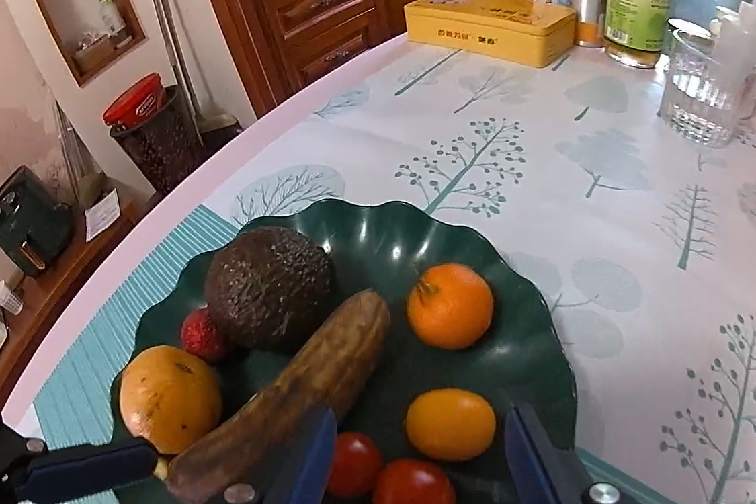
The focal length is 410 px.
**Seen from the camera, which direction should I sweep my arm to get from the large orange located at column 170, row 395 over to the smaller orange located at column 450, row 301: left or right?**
Right

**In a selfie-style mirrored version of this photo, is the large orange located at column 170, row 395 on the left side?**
No

